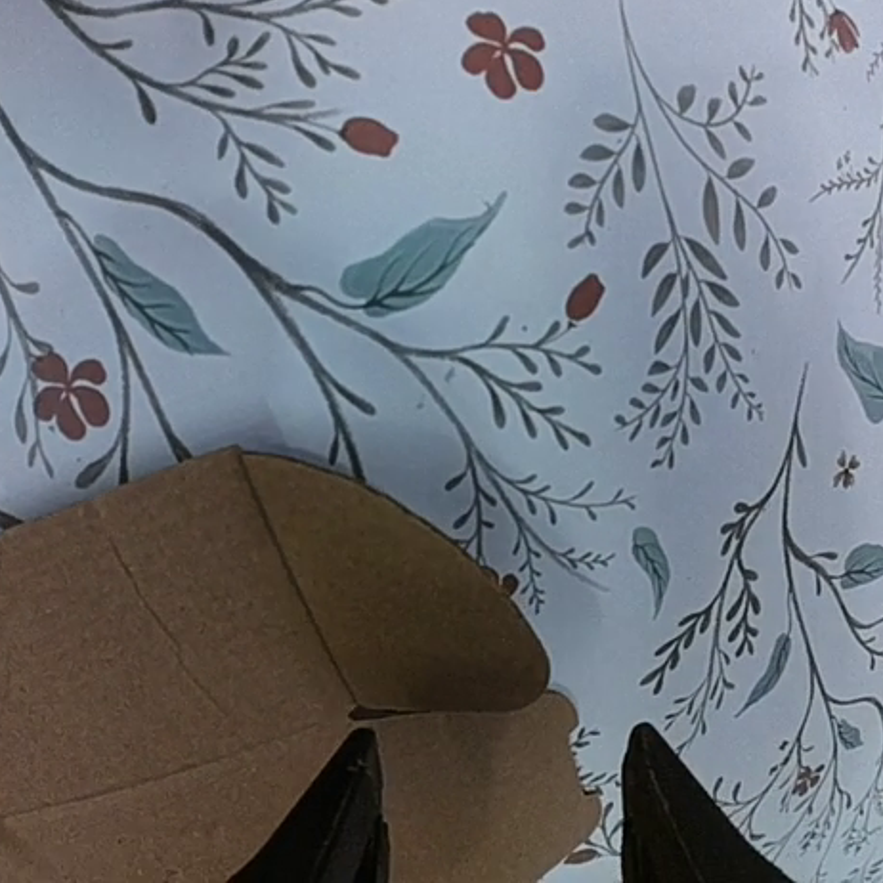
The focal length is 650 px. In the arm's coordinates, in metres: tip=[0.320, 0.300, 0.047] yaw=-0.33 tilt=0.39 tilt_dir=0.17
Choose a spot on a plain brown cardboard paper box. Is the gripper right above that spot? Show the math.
Plain brown cardboard paper box: at (119, 683)
Where the gripper would land: (442, 649)
Offset right in the picture ≈ -0.063 m
Offset up in the picture ≈ 0.004 m
Picture right, in the arm's axes = (cos(yaw), sin(yaw)) = (cos(-0.33), sin(-0.33)) = (0.946, -0.324)
Picture up, in the arm's axes = (-sin(yaw), cos(yaw)) = (0.324, 0.946)
Move = offset right × picture right + offset up × picture up = -0.063 × (0.946, -0.324) + 0.004 × (0.324, 0.946) = (-0.058, 0.024) m
Target = tip + move = (0.320, 0.300) + (-0.058, 0.024) = (0.262, 0.324) m
Length of the move = √((-0.058)² + 0.024²) = 0.063 m
Lined up (within 0.02 m)? 0.063 ≥ 0.02, so no
